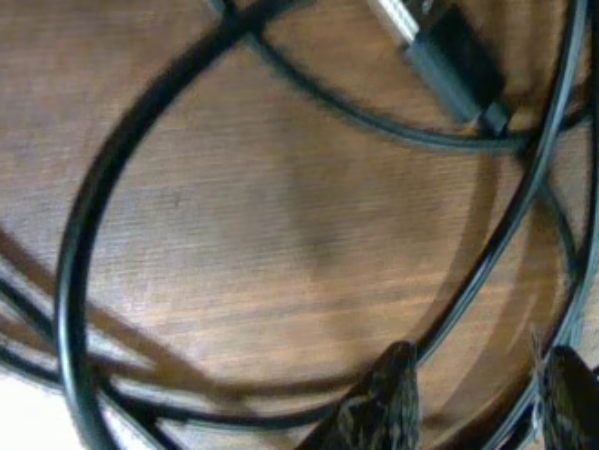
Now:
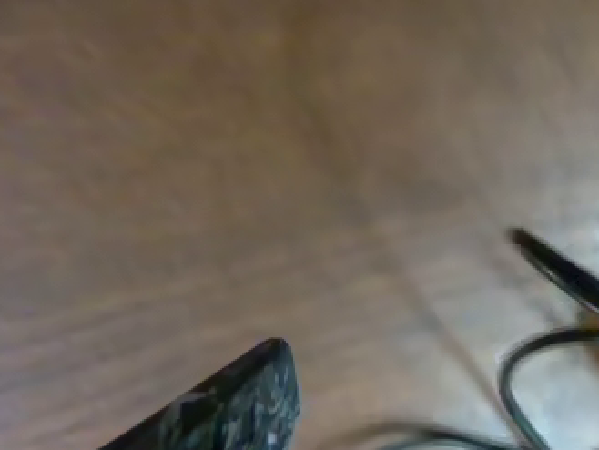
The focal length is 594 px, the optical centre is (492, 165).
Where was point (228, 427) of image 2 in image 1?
on the gripper
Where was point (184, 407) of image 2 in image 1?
on the gripper
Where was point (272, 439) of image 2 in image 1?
on the gripper
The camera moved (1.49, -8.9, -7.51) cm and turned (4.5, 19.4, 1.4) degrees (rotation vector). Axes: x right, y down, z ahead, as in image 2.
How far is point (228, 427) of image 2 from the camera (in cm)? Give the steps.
Match in image 1: it moves with the camera, so can't triangulate
Depth by eye ≈ 7.1 cm
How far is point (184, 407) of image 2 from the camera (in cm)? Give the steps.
Match in image 1: it moves with the camera, so can't triangulate
Depth by eye ≈ 6.9 cm
